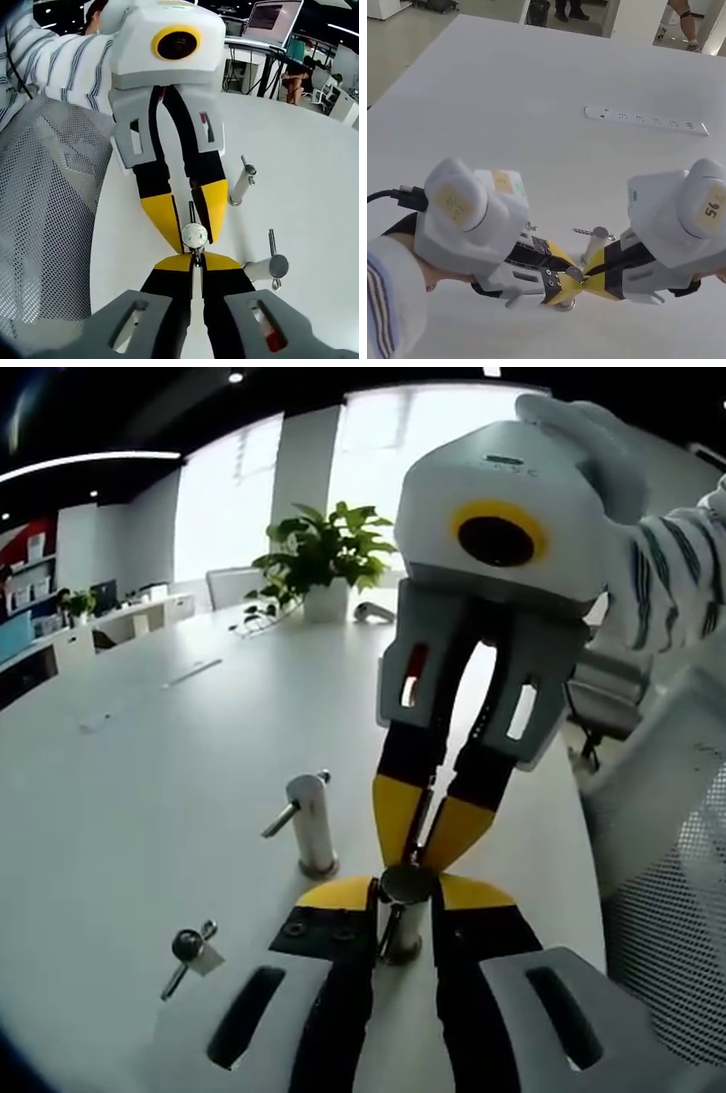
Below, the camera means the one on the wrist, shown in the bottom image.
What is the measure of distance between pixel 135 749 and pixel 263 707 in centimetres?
16.8

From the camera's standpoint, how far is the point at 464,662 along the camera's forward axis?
127 mm

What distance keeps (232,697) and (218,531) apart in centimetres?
355.9

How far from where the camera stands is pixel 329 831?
0.17 m

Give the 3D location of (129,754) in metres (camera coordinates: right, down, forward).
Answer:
(-0.259, 0.025, 0.283)

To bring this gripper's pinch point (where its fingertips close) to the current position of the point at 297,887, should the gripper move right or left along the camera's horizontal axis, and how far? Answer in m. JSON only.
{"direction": "left", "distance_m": 0.057}

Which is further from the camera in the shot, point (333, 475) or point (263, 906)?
point (333, 475)

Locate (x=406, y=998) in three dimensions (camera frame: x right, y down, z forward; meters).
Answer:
(0.016, 0.128, 0.113)

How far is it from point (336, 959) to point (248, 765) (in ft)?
0.79

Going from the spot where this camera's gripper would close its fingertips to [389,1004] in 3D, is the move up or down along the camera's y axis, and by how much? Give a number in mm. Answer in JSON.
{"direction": "down", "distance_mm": 68}

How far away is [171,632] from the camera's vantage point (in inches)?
33.79

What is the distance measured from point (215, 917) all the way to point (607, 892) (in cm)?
27.3

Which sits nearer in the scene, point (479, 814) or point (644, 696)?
point (479, 814)

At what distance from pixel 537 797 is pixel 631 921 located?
136 mm

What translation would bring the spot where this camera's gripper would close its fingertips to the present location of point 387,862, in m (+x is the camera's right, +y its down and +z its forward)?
(-0.007, -0.006, 0.013)

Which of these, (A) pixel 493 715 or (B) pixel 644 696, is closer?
(A) pixel 493 715

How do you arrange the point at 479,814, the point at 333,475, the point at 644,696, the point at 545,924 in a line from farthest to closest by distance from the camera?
the point at 333,475 → the point at 644,696 → the point at 545,924 → the point at 479,814

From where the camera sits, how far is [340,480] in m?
2.12

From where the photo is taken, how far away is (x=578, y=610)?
0.300 feet

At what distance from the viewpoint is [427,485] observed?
69 mm

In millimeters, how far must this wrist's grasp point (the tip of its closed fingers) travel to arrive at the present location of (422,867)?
9

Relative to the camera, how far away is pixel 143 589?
109.93 inches

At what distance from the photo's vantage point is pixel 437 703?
0.403ft

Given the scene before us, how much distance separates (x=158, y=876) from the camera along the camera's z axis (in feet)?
0.55

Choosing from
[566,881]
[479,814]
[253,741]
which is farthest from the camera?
[253,741]

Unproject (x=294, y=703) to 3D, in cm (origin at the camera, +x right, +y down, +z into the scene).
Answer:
(-8.6, -3.3, 39.2)

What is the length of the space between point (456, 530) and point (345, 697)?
33.4 cm
